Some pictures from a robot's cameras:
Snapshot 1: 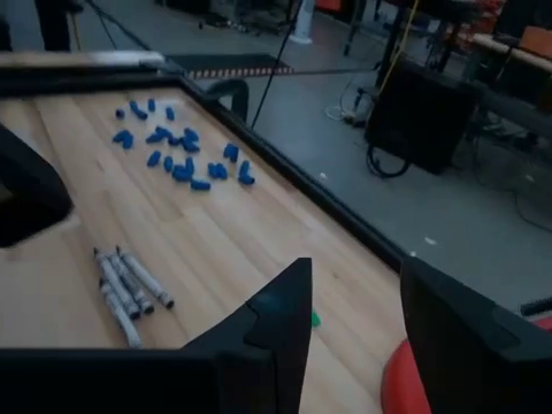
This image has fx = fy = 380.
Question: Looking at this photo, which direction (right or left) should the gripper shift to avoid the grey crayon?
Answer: right

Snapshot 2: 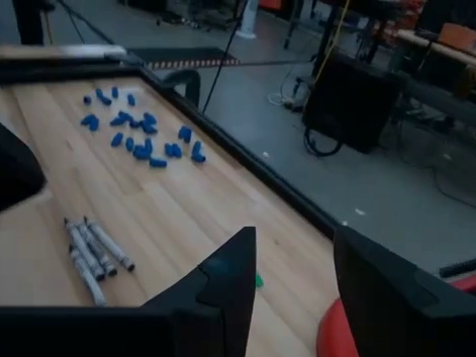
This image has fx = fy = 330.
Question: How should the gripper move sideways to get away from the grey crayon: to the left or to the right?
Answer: right

